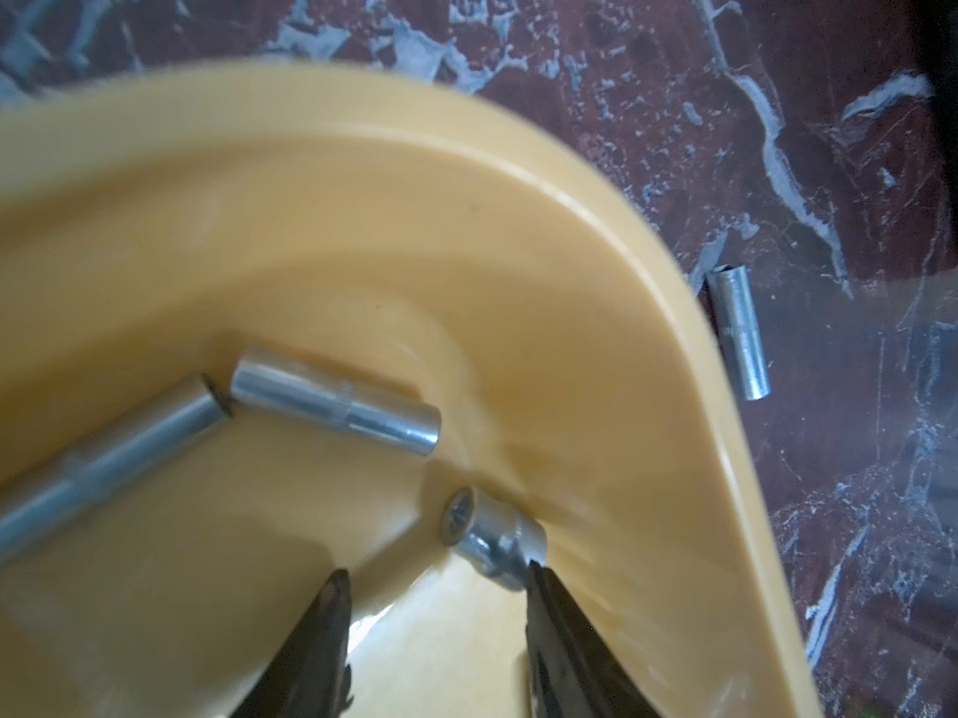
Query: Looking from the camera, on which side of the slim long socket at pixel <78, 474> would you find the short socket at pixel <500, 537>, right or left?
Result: Right
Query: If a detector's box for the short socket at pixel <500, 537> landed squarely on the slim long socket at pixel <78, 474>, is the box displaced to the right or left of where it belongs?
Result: Left
